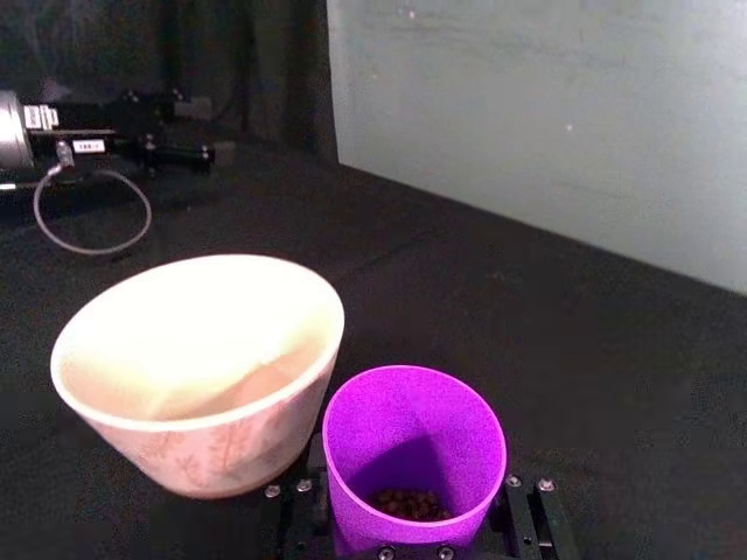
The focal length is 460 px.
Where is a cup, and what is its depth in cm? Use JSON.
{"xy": [413, 450], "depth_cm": 16.9}
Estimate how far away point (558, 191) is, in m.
0.76
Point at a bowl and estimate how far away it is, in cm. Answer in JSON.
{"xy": [197, 366], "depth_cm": 27.9}
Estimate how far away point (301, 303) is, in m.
0.27
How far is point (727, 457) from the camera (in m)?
0.26
